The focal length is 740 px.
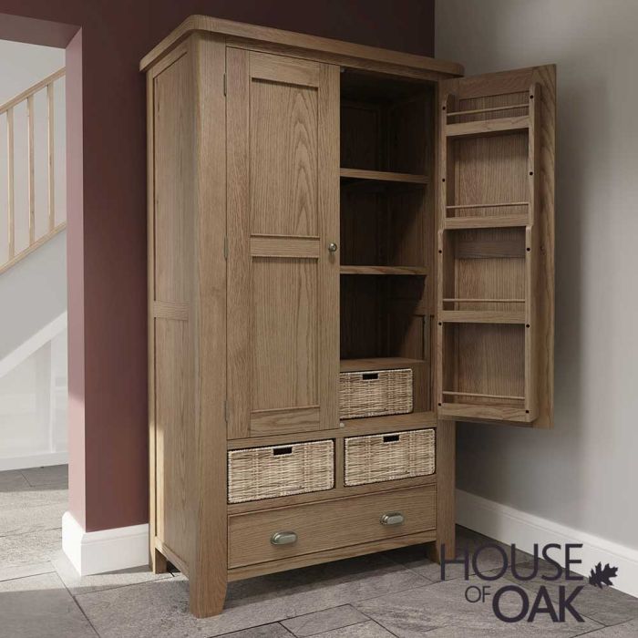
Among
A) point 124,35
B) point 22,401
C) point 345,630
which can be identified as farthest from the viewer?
point 22,401

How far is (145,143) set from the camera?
3066 millimetres

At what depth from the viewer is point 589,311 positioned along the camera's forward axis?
2.97 metres

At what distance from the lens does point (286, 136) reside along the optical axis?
271 cm

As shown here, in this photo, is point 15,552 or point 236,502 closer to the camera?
point 236,502

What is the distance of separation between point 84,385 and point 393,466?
1.28 metres

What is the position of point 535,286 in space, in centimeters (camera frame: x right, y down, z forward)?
(82, -12, 281)

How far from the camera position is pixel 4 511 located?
12.7 ft

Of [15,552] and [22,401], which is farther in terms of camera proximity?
[22,401]

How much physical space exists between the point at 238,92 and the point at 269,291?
706mm

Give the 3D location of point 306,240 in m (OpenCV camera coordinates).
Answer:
(-0.05, -0.29, 2.75)

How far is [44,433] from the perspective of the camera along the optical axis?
16.6 feet

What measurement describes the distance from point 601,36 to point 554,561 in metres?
2.13

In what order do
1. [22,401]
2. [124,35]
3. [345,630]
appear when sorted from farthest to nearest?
[22,401], [124,35], [345,630]

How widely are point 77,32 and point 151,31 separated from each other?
0.29 meters

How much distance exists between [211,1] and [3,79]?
10.8ft

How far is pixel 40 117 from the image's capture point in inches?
222

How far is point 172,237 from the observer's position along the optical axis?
110 inches

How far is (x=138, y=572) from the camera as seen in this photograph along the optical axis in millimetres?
3014

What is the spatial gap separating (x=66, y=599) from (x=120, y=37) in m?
2.19

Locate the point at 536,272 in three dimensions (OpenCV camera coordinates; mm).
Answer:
(825, -175, 2818)

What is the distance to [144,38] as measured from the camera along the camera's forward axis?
304 centimetres
